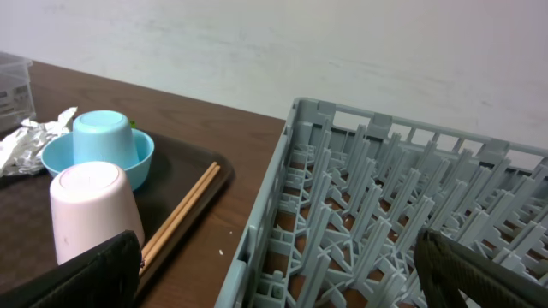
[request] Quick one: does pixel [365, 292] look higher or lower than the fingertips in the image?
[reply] lower
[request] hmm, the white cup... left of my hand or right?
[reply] left
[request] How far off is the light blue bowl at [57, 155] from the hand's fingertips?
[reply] approximately 332 millimetres
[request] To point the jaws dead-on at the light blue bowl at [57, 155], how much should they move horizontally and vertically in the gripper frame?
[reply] left: 247 millimetres, then down: 63 millimetres
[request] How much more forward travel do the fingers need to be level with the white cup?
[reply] approximately 105 millimetres
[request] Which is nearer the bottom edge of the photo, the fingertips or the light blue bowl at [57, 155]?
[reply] the fingertips
